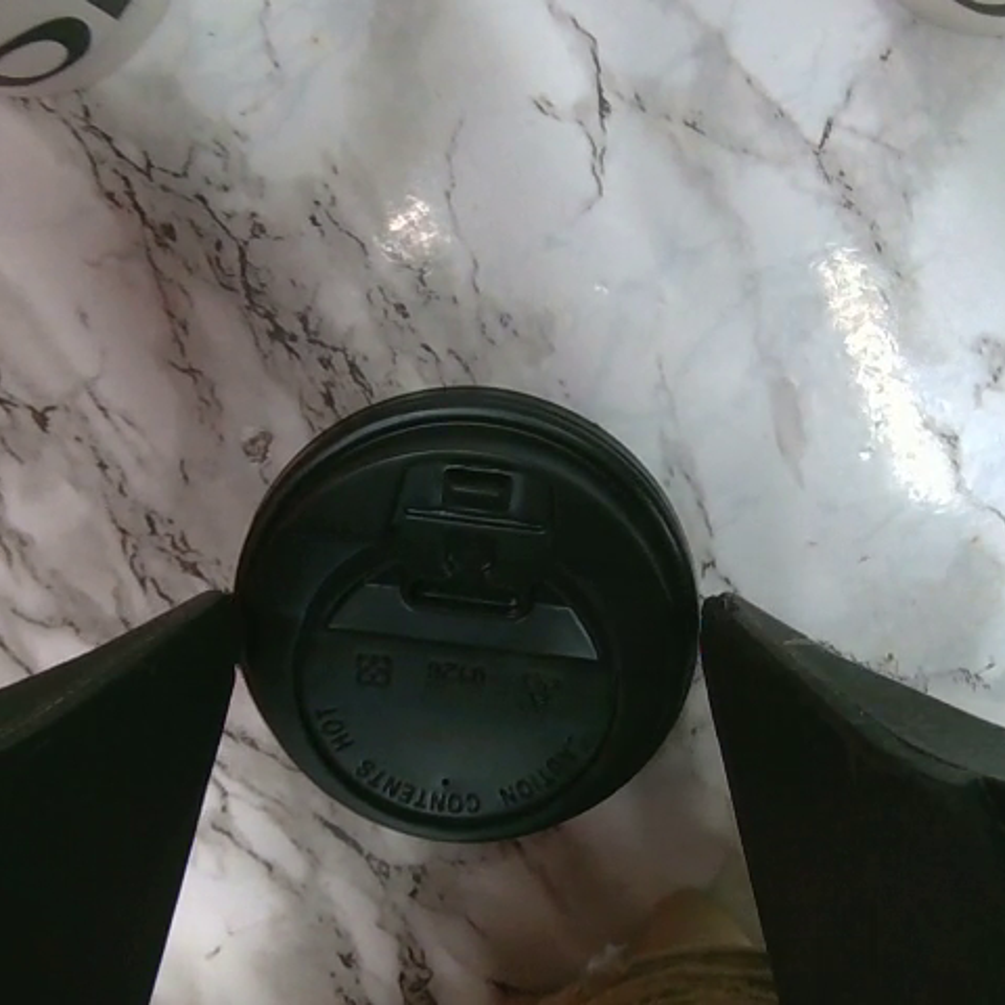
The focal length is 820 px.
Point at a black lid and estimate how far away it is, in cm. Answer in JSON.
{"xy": [467, 595], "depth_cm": 14.6}
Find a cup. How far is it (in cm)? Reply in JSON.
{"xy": [11, 47], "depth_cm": 11.5}
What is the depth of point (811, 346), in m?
0.148
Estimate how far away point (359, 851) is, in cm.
17.8
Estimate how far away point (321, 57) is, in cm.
14.1
